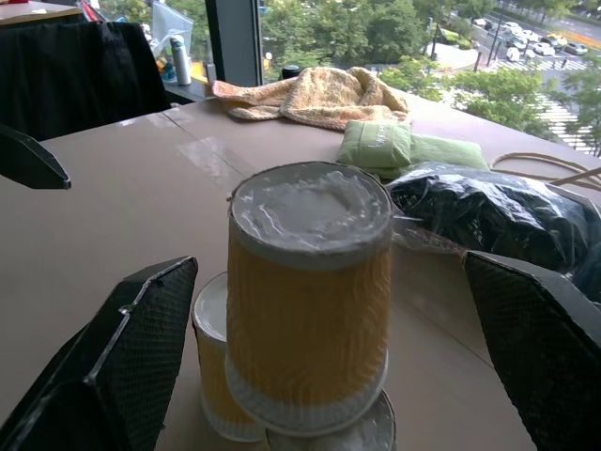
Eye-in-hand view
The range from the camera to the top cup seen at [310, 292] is 3.7in.
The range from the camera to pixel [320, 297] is 3.7in.
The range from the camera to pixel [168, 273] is 3.3in.
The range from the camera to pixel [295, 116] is 22.0in.
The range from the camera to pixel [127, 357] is 2.6in.
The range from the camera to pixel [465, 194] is 10.9in.
